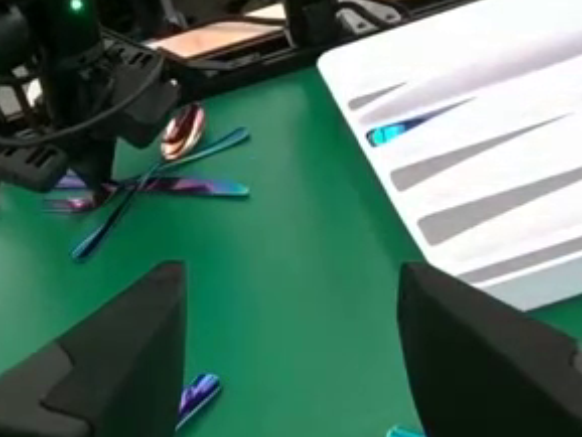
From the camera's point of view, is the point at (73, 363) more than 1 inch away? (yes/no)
Yes
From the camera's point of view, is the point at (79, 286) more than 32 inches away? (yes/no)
No
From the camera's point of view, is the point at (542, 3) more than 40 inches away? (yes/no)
No
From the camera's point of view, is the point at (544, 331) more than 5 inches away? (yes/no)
No
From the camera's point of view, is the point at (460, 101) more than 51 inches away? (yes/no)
No
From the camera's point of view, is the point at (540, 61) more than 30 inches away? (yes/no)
No
